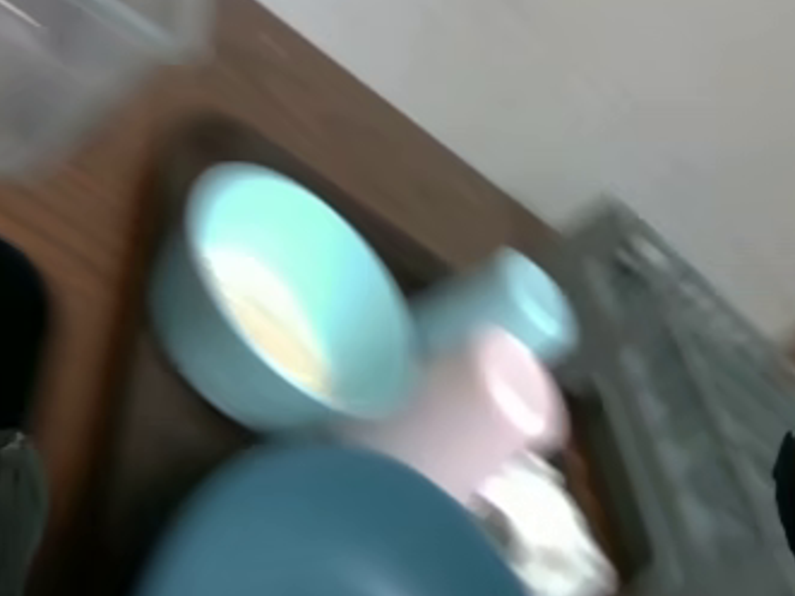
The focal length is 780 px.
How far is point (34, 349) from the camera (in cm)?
22.7
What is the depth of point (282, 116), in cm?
52.0
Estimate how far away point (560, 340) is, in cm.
42.3
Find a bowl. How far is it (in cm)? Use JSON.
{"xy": [282, 320], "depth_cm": 37.6}
